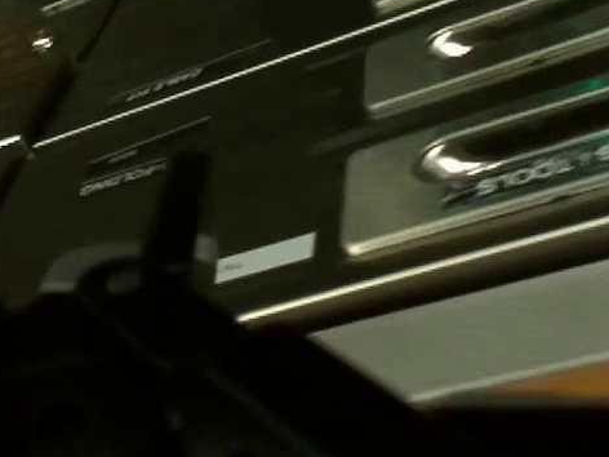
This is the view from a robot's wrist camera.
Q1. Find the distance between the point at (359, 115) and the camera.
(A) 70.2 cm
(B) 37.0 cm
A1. (B) 37.0 cm

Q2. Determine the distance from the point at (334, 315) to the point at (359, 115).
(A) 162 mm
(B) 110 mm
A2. (B) 110 mm

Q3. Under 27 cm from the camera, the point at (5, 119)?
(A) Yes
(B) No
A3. (B) No

